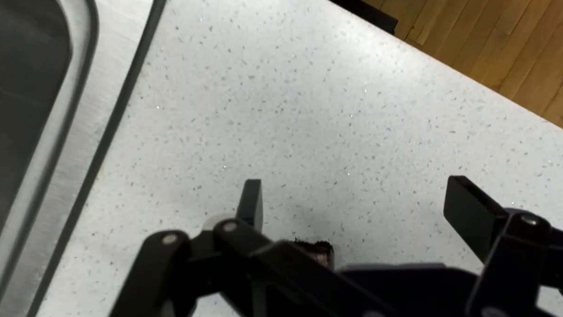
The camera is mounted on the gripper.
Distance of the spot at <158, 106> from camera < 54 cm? Yes
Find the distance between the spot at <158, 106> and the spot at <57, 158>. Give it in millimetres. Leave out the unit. 87
